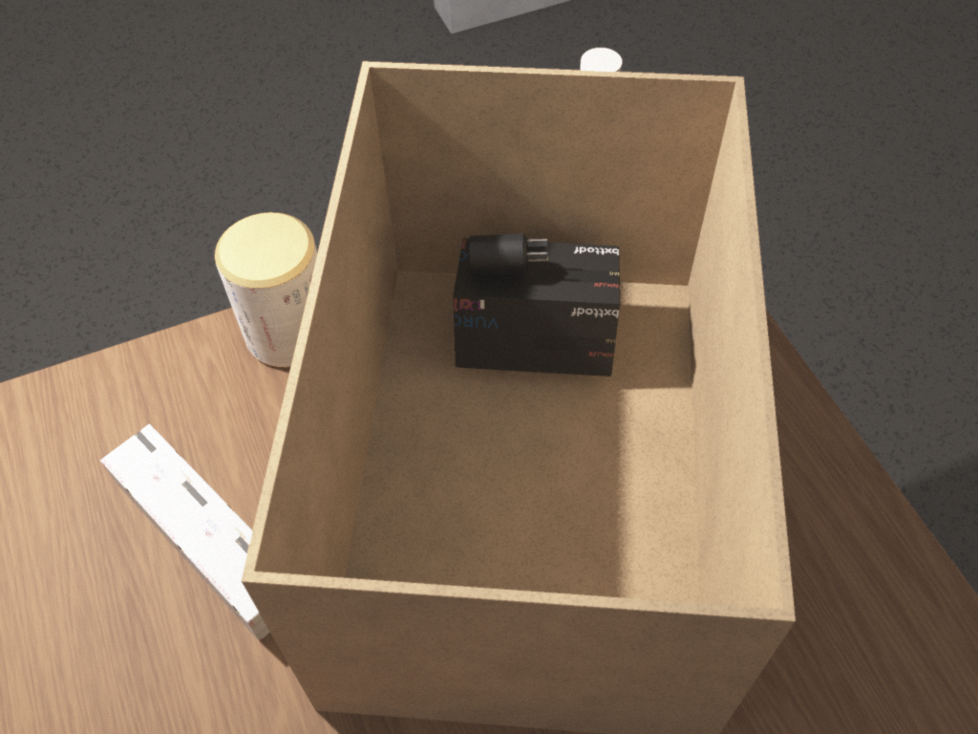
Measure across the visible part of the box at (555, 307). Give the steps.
Physical size ≈ 12.3 cm
Opposite edges: (453, 302), (619, 311)
Size in the image = √((619 - 453)² + (311 - 302)²) = 166 px
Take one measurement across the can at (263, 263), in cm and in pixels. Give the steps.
Physical size ≈ 10.5 cm
Opposite edges: (245, 341), (275, 213)
Size in the image = √((275 - 245)² + (341 - 213)²) = 131 px
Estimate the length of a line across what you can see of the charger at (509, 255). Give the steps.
Physical size ≈ 5.8 cm
Opposite edges: (467, 255), (546, 255)
Size in the image = 546 - 467 = 79 px
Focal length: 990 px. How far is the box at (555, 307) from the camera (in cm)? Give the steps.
Distance from the camera = focal length · physical size / size in the image = 990 · 12.3 / 166 = 73.4 cm
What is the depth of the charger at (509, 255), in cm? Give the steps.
Distance from the camera = focal length · physical size / size in the image = 990 · 5.8 / 79 = 72.7 cm
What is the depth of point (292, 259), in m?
0.73
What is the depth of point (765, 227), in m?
1.81
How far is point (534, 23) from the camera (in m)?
2.16
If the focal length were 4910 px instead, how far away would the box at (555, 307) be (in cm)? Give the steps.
Distance from the camera = focal length · physical size / size in the image = 4910 · 12.3 / 166 = 363.8 cm
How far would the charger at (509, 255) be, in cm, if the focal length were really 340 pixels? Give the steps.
Distance from the camera = focal length · physical size / size in the image = 340 · 5.8 / 79 = 25.0 cm
